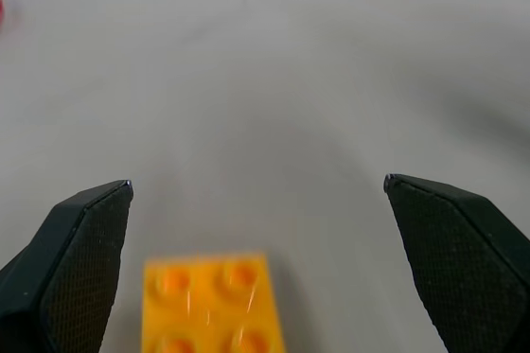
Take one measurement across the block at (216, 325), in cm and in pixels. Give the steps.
True size ≈ 3.7 cm
Opposite edges: (142, 325), (279, 325)
Size in pixels = 279 − 142 = 137 px
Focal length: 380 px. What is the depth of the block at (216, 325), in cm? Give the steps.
Distance from the camera = focal length × true size ÷ size in pixels = 380 × 3.7 ÷ 137 = 10.3 cm
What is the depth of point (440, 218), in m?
0.077
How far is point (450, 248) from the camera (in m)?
0.073
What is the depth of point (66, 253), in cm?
6.3
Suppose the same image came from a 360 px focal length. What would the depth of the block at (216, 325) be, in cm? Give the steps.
Distance from the camera = focal length × true size ÷ size in pixels = 360 × 3.7 ÷ 137 = 9.7 cm
